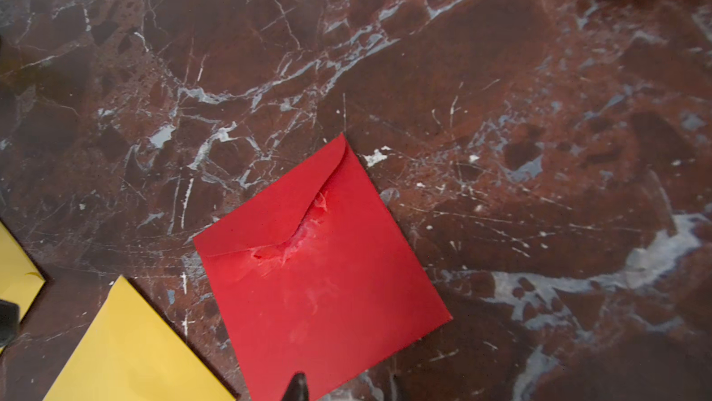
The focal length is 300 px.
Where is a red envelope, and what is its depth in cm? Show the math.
Position in the image: (325, 292)
Opposite edges: (253, 198), (358, 374)
Size in the image = sqrt((358 - 253)**2 + (374 - 198)**2) = 205 px
Physical size ~ 10.8 cm
Depth = focal length * physical size / size in the image = 300 * 10.8 / 205 = 15.8 cm
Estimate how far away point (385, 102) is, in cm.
17.9
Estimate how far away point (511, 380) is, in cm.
13.4
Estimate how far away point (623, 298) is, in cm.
13.0
